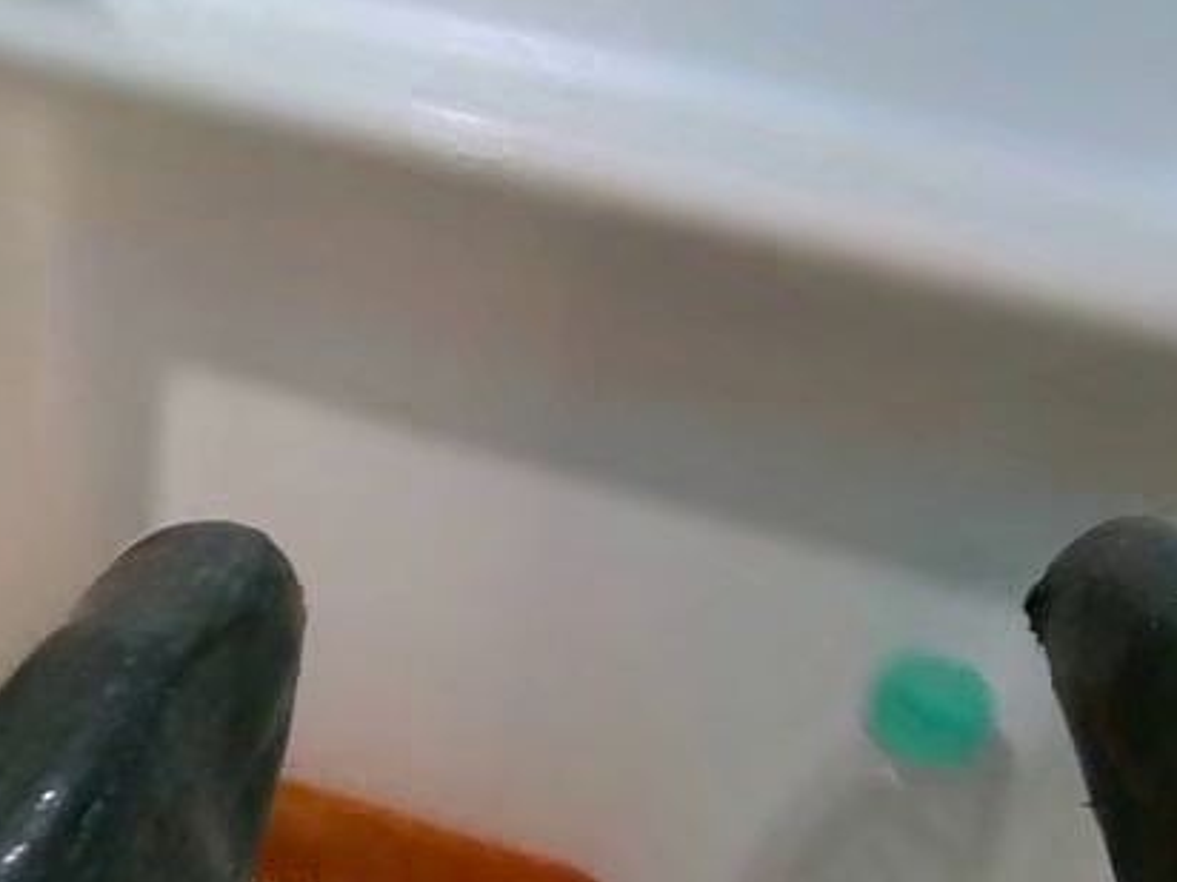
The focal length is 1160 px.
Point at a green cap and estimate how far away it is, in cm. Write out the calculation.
Position in the image: (927, 703)
Edges: (917, 762), (943, 657)
Apparent size = sqrt((943 - 917)**2 + (762 - 657)**2) = 108 px
True size ~ 2.9 cm
Distance = focal length * true size / apparent size = 1160 * 2.9 / 108 = 31.1 cm
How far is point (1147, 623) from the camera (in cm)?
8.5
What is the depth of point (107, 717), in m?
0.066
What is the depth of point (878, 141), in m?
0.265
